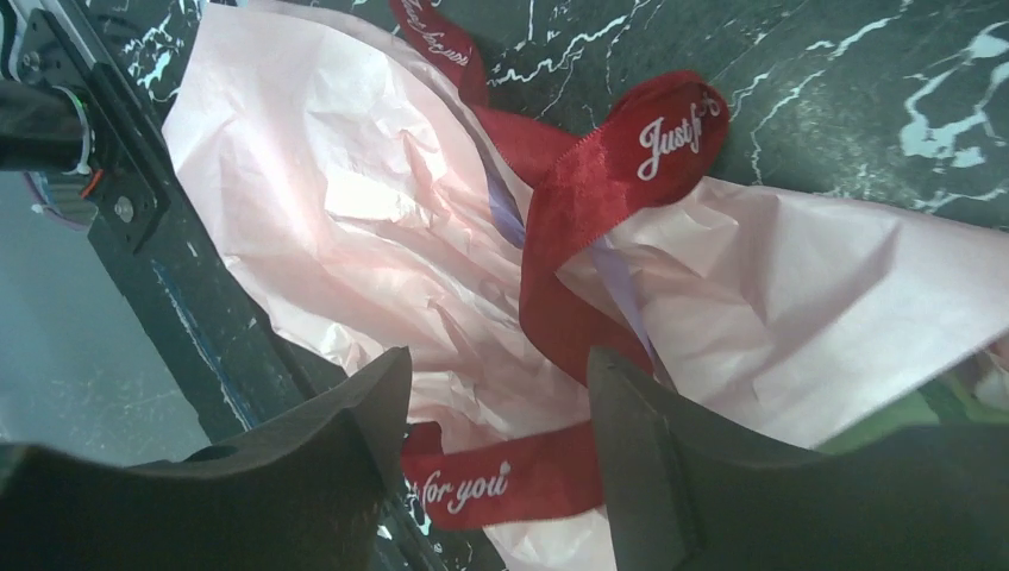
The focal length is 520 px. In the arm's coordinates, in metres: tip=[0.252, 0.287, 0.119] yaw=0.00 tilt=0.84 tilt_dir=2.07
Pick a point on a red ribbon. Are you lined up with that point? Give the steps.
Red ribbon: at (621, 171)
Where the gripper would land if lowered vertically: (513, 334)
Offset right in the image ≈ 0.036 m
Offset up in the image ≈ 0.050 m
Image right, in the arm's axes = (cos(yaw), sin(yaw)) = (cos(0.00), sin(0.00)) = (1.000, 0.000)
Image up, in the arm's axes = (-sin(yaw), cos(yaw)) = (0.000, 1.000)
Move = offset right × image right + offset up × image up = 0.036 × (1.000, 0.000) + 0.050 × (0.000, 1.000) = (0.036, 0.050) m
Target = tip + move = (0.252, 0.287) + (0.036, 0.050) = (0.288, 0.337) m
Length of the move = √(0.036² + 0.050²) = 0.062 m
Lined up (within 0.02 m)? 0.062 ≥ 0.02, so no
